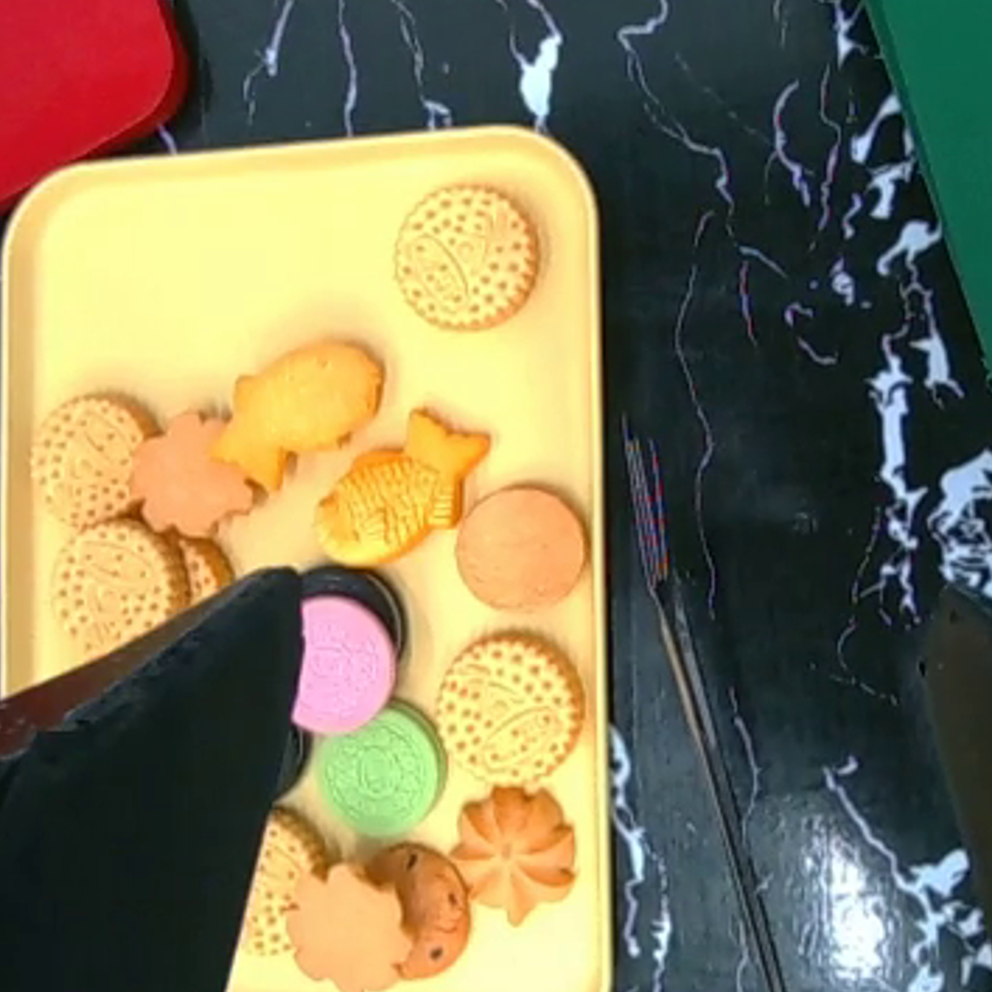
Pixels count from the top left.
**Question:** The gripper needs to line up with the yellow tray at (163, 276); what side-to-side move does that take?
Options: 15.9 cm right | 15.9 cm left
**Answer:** 15.9 cm left

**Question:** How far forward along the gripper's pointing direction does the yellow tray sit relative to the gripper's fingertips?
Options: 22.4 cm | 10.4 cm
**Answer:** 22.4 cm

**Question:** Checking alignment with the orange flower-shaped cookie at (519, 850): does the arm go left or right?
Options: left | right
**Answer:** left

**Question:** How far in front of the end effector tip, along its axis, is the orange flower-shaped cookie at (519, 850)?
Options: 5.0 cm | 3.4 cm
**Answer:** 5.0 cm

